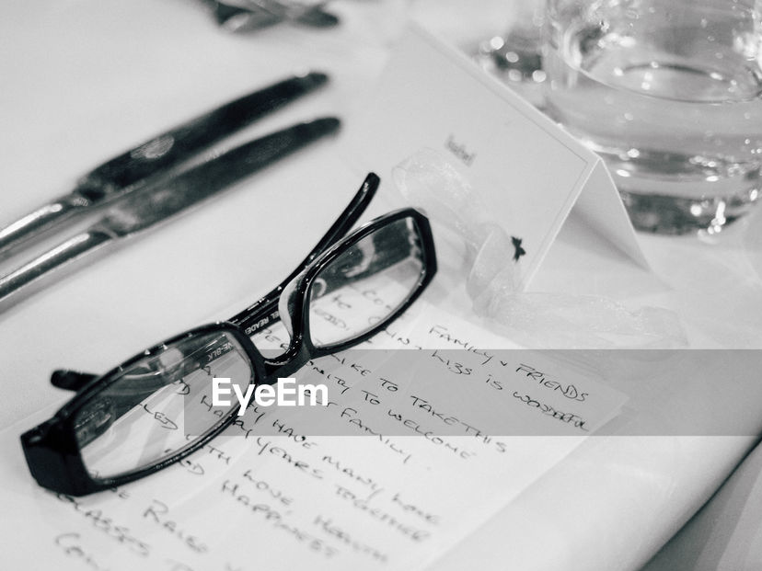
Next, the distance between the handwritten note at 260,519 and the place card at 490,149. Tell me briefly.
approx 16.7 cm

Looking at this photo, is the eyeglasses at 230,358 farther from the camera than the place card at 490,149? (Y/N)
N

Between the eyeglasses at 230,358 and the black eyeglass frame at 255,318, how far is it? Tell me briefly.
Around 2.2 cm, point to point.

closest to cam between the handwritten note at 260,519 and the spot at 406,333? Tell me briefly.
Going with the handwritten note at 260,519.

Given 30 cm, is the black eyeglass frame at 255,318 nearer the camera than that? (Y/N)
N

